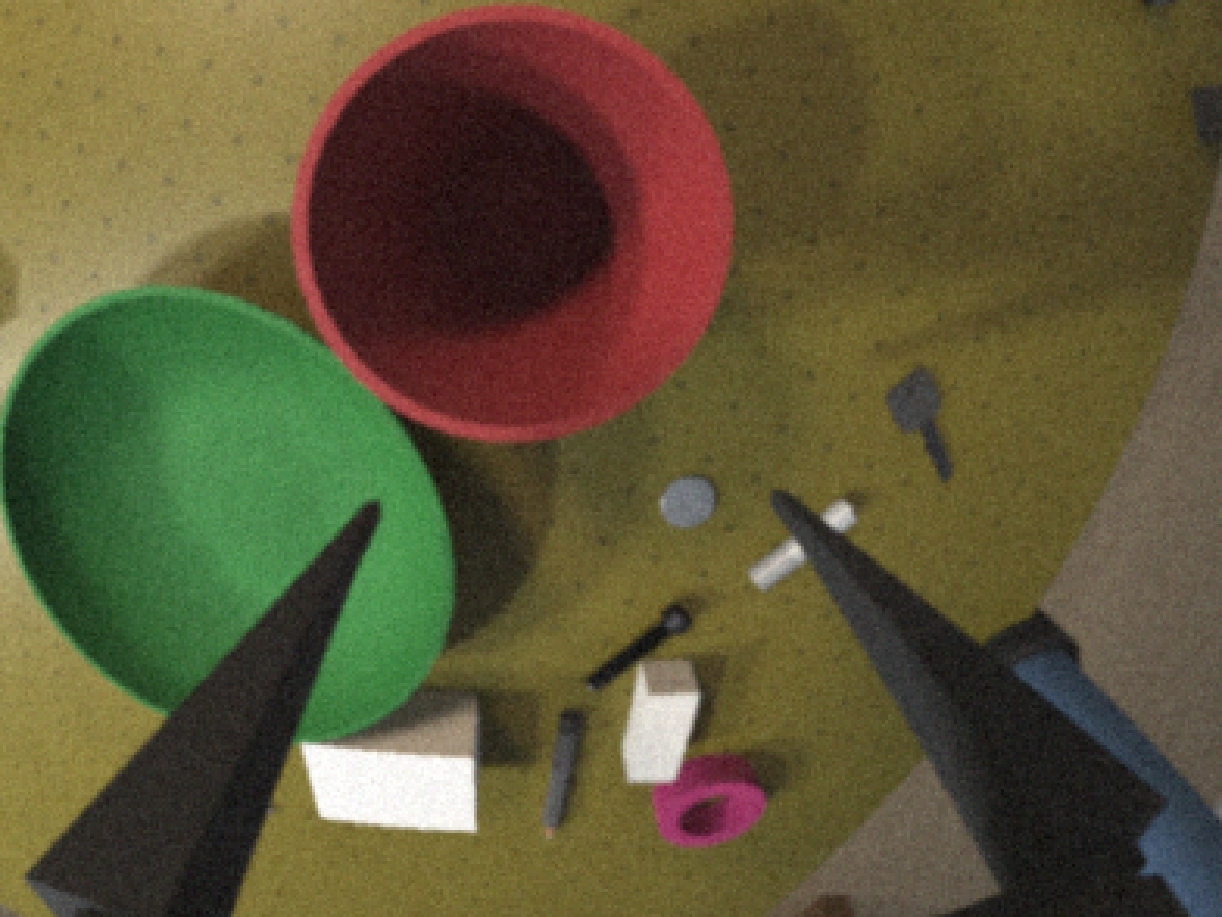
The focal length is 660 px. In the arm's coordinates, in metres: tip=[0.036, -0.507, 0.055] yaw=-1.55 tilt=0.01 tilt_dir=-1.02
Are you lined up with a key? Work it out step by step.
Key: at (921, 413)
Going straight down, the gripper lands at: (562, 416)
Error right in the picture ~ 0.133 m
Error up in the picture ~ -0.003 m
Picture right, in the arm's axes = (cos(yaw), sin(yaw)) = (cos(-1.55), sin(-1.55)) = (0.021, -1.000)
Picture up, in the arm's axes = (-sin(yaw), cos(yaw)) = (1.000, 0.021)
Move = error right * picture right + error up * picture up = 0.133 * (0.021, -1.000) + (-0.003) * (1.000, 0.021) = (0.000, -0.133) m
New position = tip + move = (0.036, -0.507) + (0.000, -0.133) = (0.036, -0.640) m
Length of the move = sqrt(0.000**2 + (-0.133)**2) = 0.133 m
Lined up (within 0.02 m)? 0.133 >= 0.02, so no
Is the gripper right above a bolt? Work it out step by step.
Bolt: at (640, 647)
Going straight down, the gripper lands at: (562, 416)
Error right in the picture ~ 0.028 m
Error up in the picture ~ -0.090 m
Picture right, in the arm's axes = (cos(yaw), sin(yaw)) = (cos(-1.55), sin(-1.55)) = (0.021, -1.000)
Picture up, in the arm's axes = (-sin(yaw), cos(yaw)) = (1.000, 0.021)
Move = error right * picture right + error up * picture up = 0.028 * (0.021, -1.000) + (-0.090) * (1.000, 0.021) = (-0.089, -0.030) m
New position = tip + move = (0.036, -0.507) + (-0.089, -0.030) = (-0.053, -0.537) m
Length of the move = sqrt((-0.089)**2 + (-0.030)**2) = 0.094 m
Lined up (within 0.02 m)? 0.094 >= 0.02, so no
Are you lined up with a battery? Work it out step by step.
Battery: at (790, 553)
Going straight down, the gripper lands at: (562, 416)
Error right in the picture ~ 0.082 m
Error up in the picture ~ -0.053 m
Picture right, in the arm's axes = (cos(yaw), sin(yaw)) = (cos(-1.55), sin(-1.55)) = (0.021, -1.000)
Picture up, in the arm's axes = (-sin(yaw), cos(yaw)) = (1.000, 0.021)
Move = error right * picture right + error up * picture up = 0.082 * (0.021, -1.000) + (-0.053) * (1.000, 0.021) = (-0.051, -0.083) m
New position = tip + move = (0.036, -0.507) + (-0.051, -0.083) = (-0.015, -0.590) m
Length of the move = sqrt((-0.051)**2 + (-0.083)**2) = 0.097 m
Lined up (within 0.02 m)? 0.097 >= 0.02, so no
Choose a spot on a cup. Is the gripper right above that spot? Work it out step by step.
Cup: at (512, 223)
Going straight down, the gripper lands at: (562, 416)
Error right in the picture ~ -0.015 m
Error up in the picture ~ 0.063 m
Picture right, in the arm's axes = (cos(yaw), sin(yaw)) = (cos(-1.55), sin(-1.55)) = (0.021, -1.000)
Picture up, in the arm's axes = (-sin(yaw), cos(yaw)) = (1.000, 0.021)
Move = error right * picture right + error up * picture up = -0.015 * (0.021, -1.000) + 0.063 * (1.000, 0.021) = (0.063, 0.016) m
New position = tip + move = (0.036, -0.507) + (0.063, 0.016) = (0.099, -0.491) m
Length of the move = sqrt(0.063**2 + 0.016**2) = 0.065 m
Lined up (within 0.02 m)? 0.065 >= 0.02, so no
